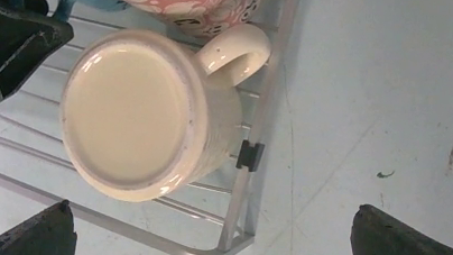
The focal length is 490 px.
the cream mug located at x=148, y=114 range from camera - 11.1 inches
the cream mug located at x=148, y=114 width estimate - 4.6 inches
